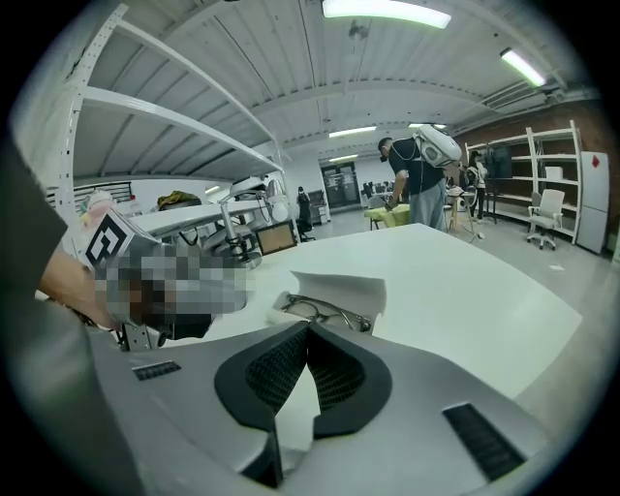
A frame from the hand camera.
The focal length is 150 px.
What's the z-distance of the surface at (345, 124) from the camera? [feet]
~10.5 feet
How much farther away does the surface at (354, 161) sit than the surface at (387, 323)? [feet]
~14.4 feet
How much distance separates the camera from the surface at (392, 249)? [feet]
~1.2 feet
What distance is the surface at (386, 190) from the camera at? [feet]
~15.3 feet
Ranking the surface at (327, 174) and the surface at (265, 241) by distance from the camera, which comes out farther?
the surface at (327, 174)
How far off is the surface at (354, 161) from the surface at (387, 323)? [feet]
~18.2 feet
